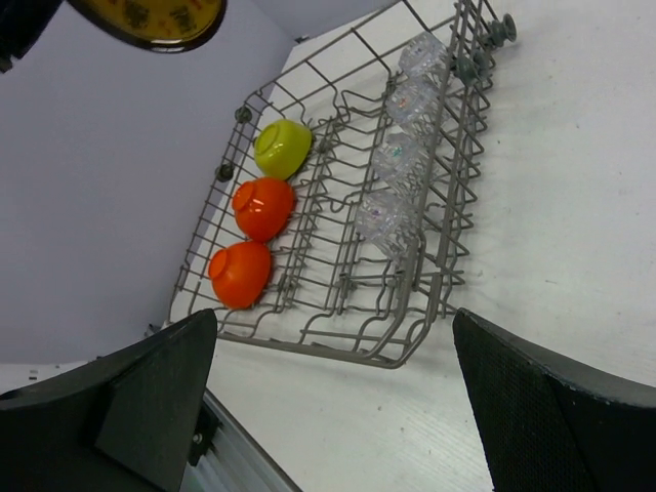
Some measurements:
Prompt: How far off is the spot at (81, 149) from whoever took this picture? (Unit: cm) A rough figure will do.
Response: 72cm

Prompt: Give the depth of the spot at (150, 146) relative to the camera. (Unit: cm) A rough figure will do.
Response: 79cm

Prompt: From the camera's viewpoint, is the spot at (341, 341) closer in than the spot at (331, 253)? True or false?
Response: True

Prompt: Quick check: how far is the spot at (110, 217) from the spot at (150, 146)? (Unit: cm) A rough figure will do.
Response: 16cm

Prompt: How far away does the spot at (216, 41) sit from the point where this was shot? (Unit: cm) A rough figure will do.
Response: 84cm

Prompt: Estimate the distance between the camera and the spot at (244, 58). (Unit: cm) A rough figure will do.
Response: 88cm

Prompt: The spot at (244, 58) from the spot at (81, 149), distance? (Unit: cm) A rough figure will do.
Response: 39cm

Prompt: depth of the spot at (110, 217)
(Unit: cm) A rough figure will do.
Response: 77cm

